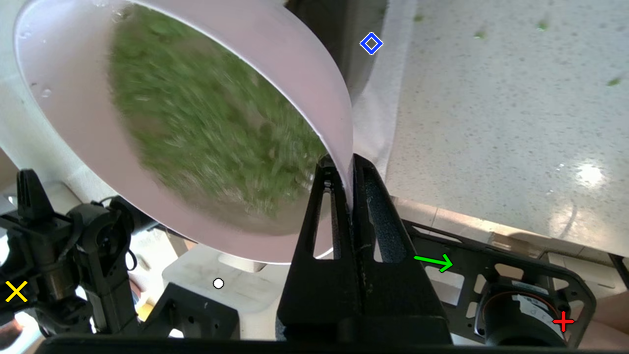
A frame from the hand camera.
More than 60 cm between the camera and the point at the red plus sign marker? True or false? False.
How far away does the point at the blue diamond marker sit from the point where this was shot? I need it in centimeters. Around 33.1 cm.
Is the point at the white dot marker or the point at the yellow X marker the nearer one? The point at the white dot marker.
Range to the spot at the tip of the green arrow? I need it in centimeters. Around 45.5 cm.
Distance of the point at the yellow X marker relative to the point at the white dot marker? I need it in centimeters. Around 33.8 cm.
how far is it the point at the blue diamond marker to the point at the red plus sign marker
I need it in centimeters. Around 42.5 cm.
